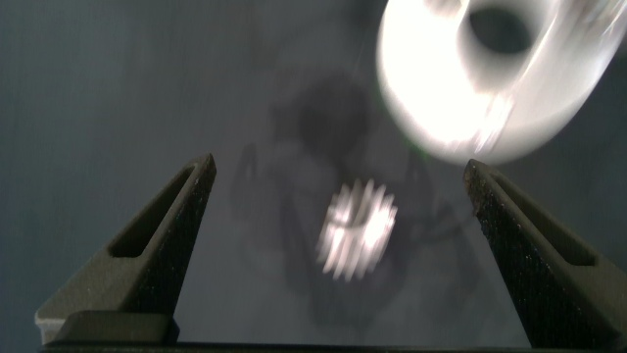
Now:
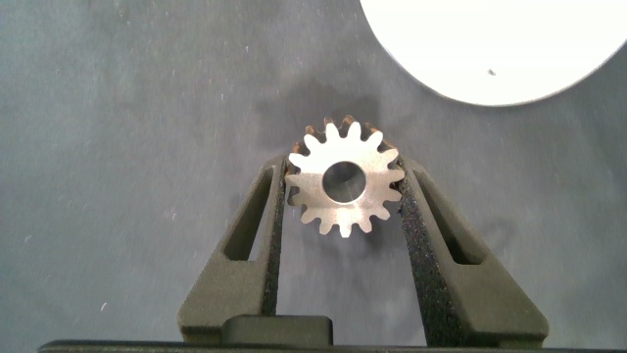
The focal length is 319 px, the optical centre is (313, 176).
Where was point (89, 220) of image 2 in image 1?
hidden
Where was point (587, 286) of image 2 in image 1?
hidden
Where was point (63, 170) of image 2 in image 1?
hidden
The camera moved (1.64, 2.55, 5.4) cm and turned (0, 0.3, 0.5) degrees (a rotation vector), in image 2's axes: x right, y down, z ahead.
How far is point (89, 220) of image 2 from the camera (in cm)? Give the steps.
Match in image 1: hidden, so can't triangulate
Depth ≈ 16.3 cm
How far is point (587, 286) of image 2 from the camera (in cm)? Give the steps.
Match in image 1: hidden, so can't triangulate
Depth ≈ 18.0 cm
